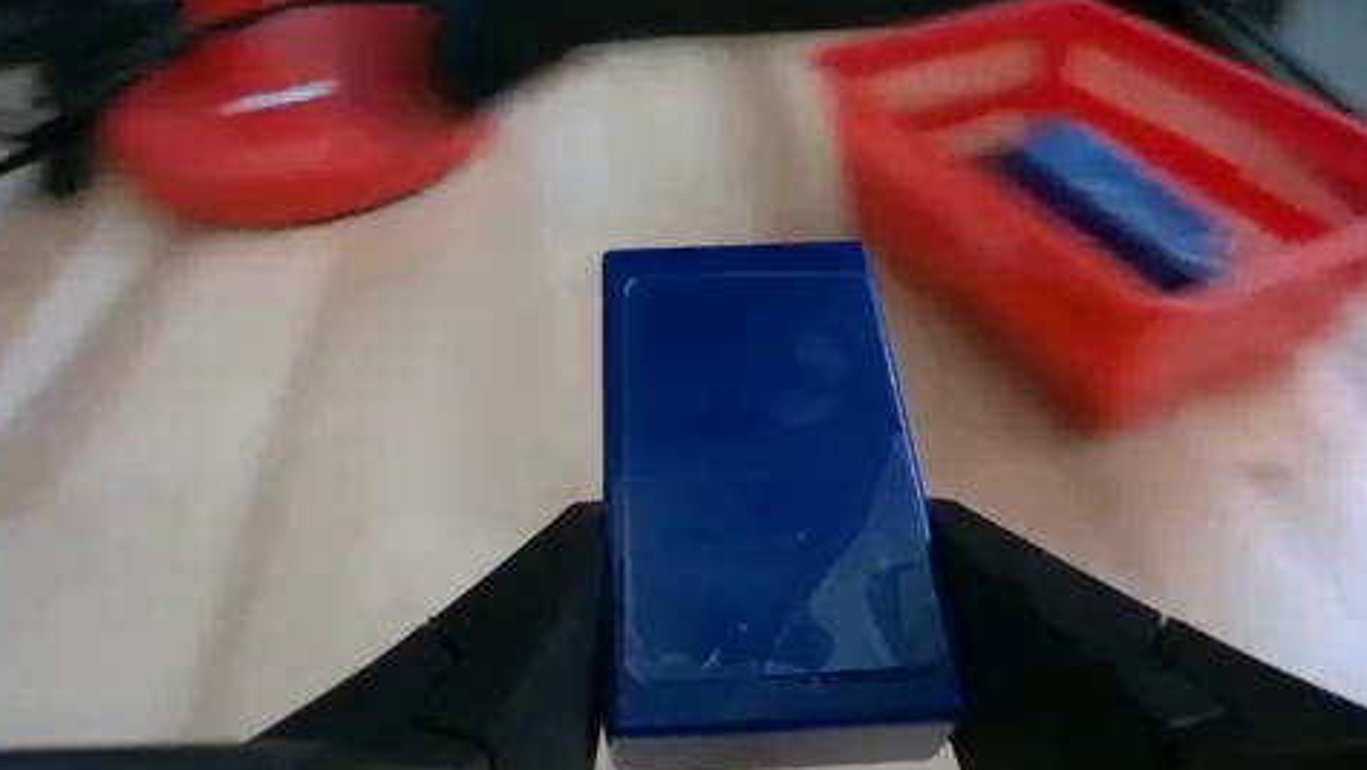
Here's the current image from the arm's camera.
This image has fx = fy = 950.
[request] which is narrower irl: the red basket @ x=1325, y=197 or the blue block @ x=780, y=656?
[reply] The blue block.
[request] left or right: which way must the red basket @ x=1325, y=197 shift to be centred horizontally in the frame?
[reply] Left.
[request] Toward the blue block @ x=780, y=656, does the red basket @ x=1325, y=197 need to move up or down in the image?
[reply] Down.
[request] The red basket @ x=1325, y=197 is fixed in place. Closer to the camera or farther from it: which way does the blue block @ x=780, y=656 have to go to reach it?
[reply] Farther.
